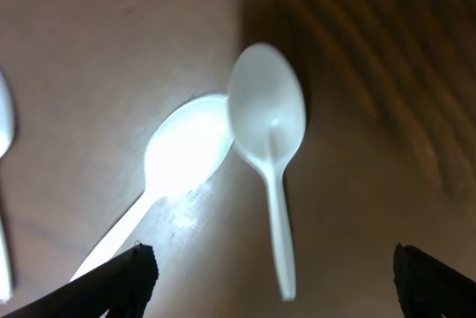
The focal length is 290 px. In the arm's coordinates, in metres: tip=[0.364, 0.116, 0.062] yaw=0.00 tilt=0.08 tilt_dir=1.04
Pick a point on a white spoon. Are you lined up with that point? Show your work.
White spoon: at (0, 109)
Going straight down, the gripper lands at: (266, 174)
Offset right in the image: about -0.136 m
Offset up in the image: about 0.035 m
Image right, in the arm's axes = (cos(yaw), sin(yaw)) = (cos(0.00), sin(0.00)) = (1.000, 0.000)
Image up, in the arm's axes = (-sin(yaw), cos(yaw)) = (0.000, 1.000)
Move = offset right * image right + offset up * image up = -0.136 * (1.000, 0.000) + 0.035 * (0.000, 1.000) = (-0.136, 0.035) m
New position = tip + move = (0.364, 0.116) + (-0.136, 0.035) = (0.228, 0.151) m
Distance to move = sqrt((-0.136)^2 + 0.035^2) = 0.140 m
Lined up (within 0.02 m)? 0.140 >= 0.02, so no
